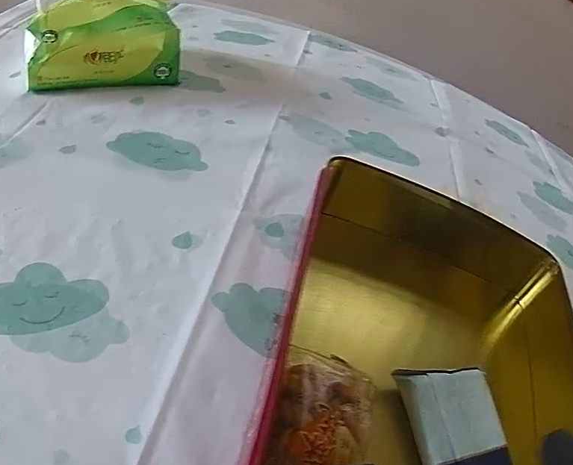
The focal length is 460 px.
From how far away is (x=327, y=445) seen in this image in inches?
6.76

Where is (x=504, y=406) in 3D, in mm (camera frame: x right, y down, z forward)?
(138, 94, 244)

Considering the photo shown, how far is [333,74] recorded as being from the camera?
0.493m

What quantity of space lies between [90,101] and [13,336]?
0.229 m

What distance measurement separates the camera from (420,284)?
29.0 centimetres

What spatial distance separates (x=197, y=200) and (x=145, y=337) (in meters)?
0.107

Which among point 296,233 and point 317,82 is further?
point 317,82

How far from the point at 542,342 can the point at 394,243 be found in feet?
0.397

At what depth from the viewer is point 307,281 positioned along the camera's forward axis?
0.263m

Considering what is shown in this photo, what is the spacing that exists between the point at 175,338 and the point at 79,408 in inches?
2.31

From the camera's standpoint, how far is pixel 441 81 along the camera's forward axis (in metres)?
0.595

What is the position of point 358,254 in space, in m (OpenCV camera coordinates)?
(0.046, 0.013, 0.291)

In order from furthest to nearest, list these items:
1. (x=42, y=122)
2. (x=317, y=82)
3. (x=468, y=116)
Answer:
(x=468, y=116)
(x=317, y=82)
(x=42, y=122)

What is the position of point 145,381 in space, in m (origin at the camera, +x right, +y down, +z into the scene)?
(-0.064, 0.067, 0.194)

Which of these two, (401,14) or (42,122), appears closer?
(42,122)

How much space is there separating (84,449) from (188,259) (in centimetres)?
12.1

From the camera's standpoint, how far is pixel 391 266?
29.3 cm

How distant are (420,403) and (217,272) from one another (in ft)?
0.421

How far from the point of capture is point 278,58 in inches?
19.19

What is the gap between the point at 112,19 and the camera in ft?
1.145

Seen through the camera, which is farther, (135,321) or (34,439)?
(135,321)

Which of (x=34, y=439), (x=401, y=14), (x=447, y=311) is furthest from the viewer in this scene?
(x=401, y=14)

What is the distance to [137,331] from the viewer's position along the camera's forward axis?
211 millimetres
